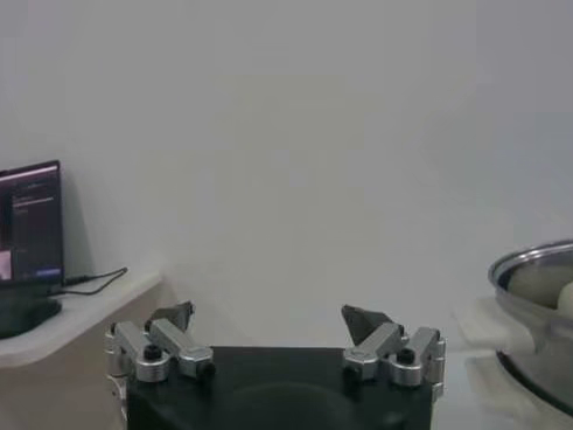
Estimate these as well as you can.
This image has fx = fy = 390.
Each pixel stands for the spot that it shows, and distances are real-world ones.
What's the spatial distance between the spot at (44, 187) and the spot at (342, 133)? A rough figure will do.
Around 600mm.
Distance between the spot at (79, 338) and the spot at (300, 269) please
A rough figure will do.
Around 518mm.
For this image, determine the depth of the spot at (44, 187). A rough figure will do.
Around 741mm.
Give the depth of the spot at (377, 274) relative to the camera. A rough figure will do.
Around 709mm.
